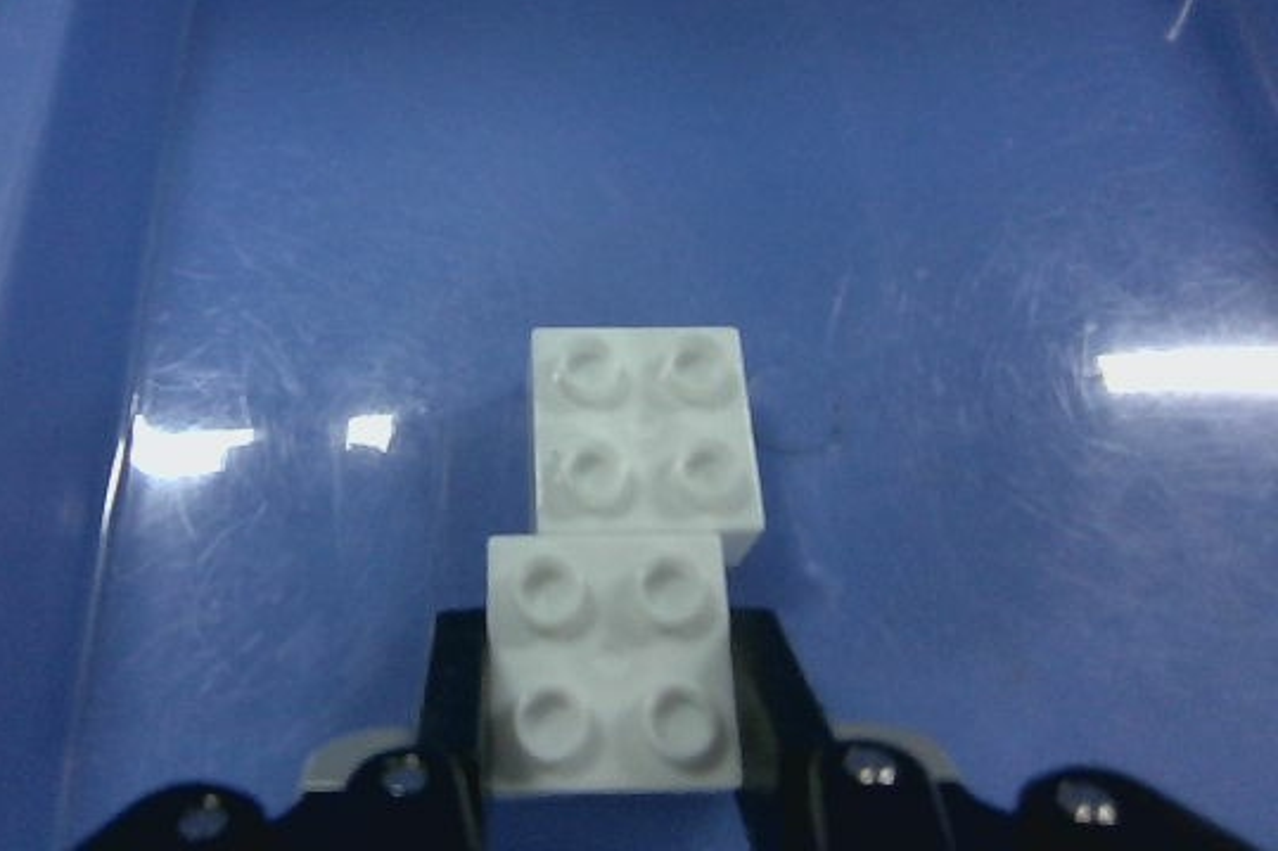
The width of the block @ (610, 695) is 30 millimeters.
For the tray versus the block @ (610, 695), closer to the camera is the block.
